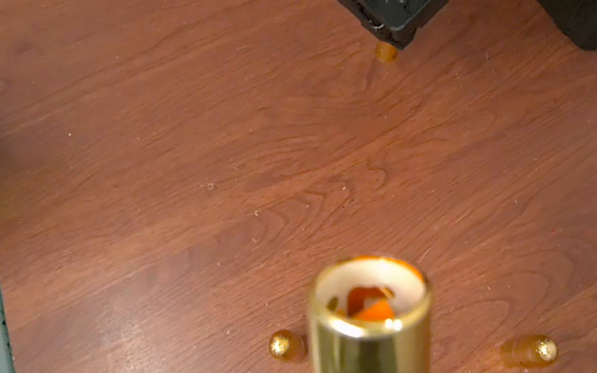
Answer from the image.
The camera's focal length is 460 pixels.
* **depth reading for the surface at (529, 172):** 14.4 inches
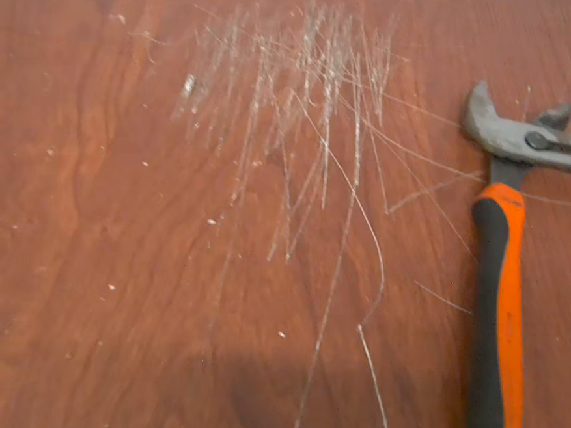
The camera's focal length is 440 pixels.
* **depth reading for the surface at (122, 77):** 8.9 inches
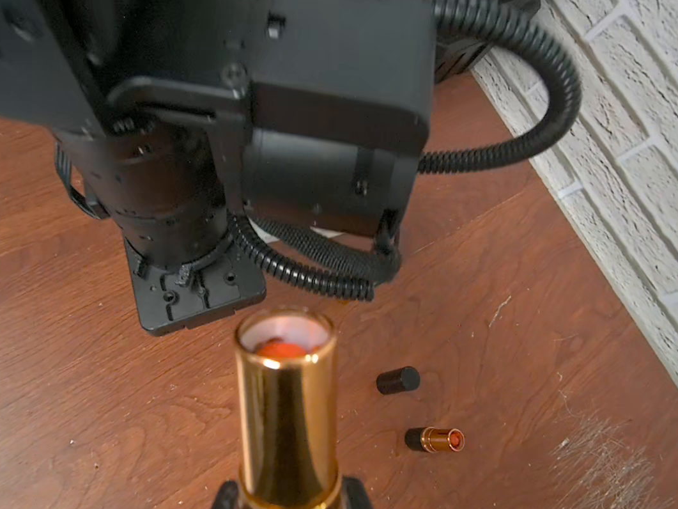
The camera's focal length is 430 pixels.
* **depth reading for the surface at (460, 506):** 16.3 inches
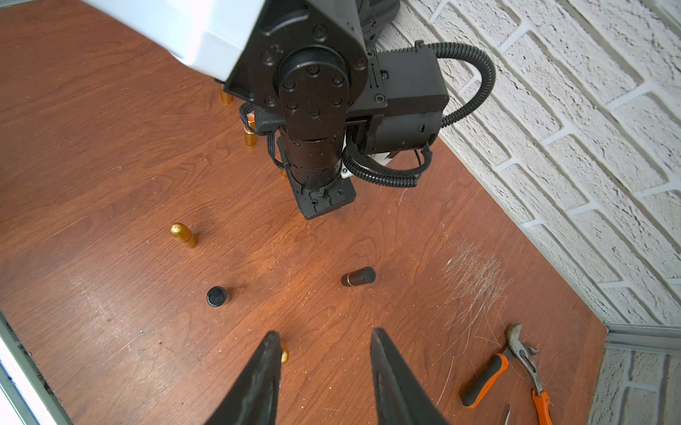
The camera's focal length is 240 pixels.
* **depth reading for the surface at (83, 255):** 11.5 inches
